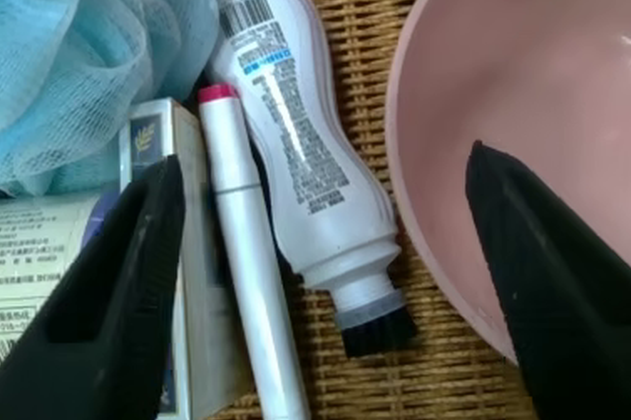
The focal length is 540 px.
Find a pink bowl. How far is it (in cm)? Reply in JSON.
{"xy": [613, 39], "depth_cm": 19.4}
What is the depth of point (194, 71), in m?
0.182
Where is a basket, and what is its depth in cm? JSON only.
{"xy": [422, 409], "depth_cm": 20.0}
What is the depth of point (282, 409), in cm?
18.5
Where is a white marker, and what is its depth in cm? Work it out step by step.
Position in the image: (233, 171)
Edges: (234, 289), (280, 279)
Size in the image = sqrt((280 - 234)^2 + (289 - 279)^2) = 47 px
Actual size: about 1.6 cm
Depth = focal length * actual size / size in the image = 540 * 1.6 / 47 = 18.4 cm
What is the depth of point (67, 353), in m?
0.074
